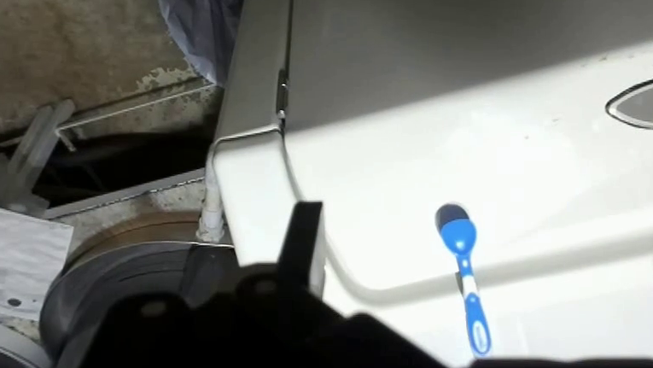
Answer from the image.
depth to the surface at x=540, y=345 ... 505 mm
depth of the surface at x=340, y=161 ... 470 mm
camera-to-surface at x=463, y=213 distance ... 460 mm
depth of the surface at x=620, y=283 ... 473 mm
range to the surface at x=528, y=213 ... 464 mm
depth reading for the surface at x=512, y=226 ... 469 mm
